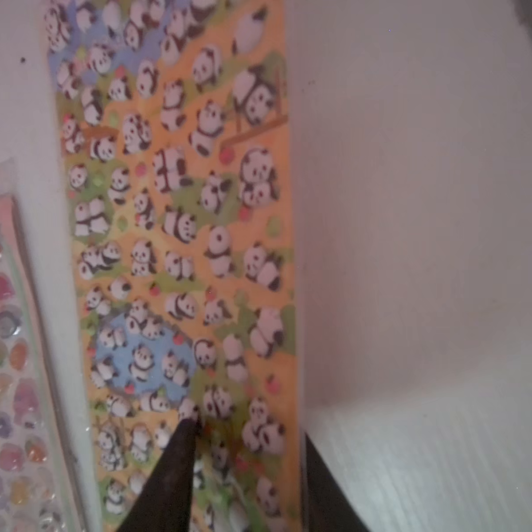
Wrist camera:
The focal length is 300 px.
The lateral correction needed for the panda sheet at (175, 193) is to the left.
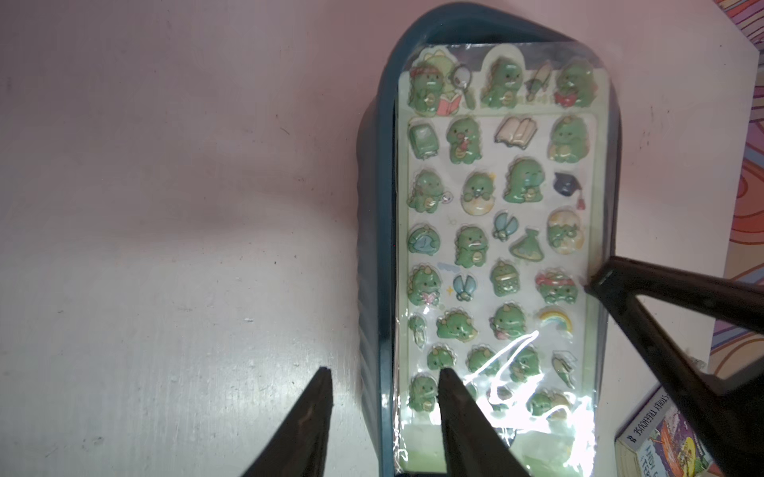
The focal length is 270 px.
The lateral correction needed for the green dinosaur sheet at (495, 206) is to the right.
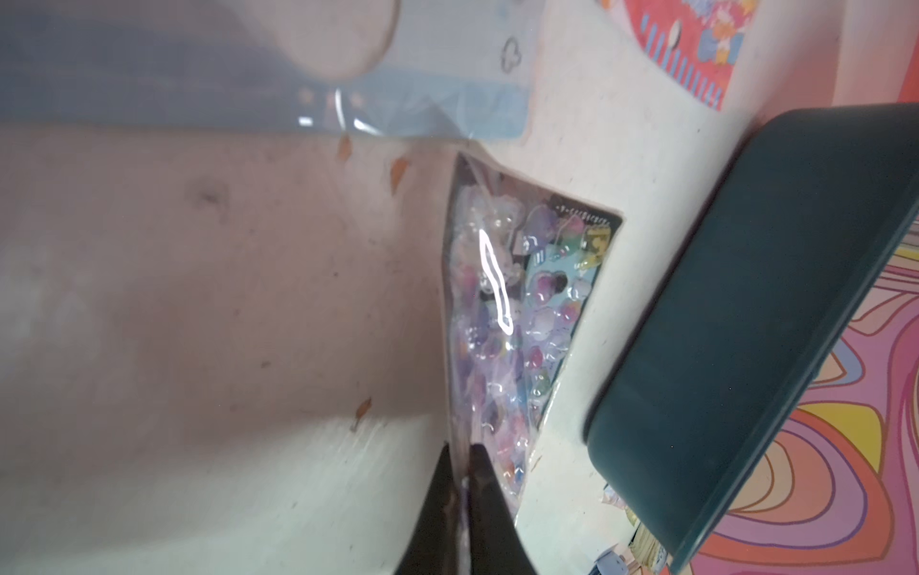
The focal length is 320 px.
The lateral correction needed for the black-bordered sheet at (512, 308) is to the right.
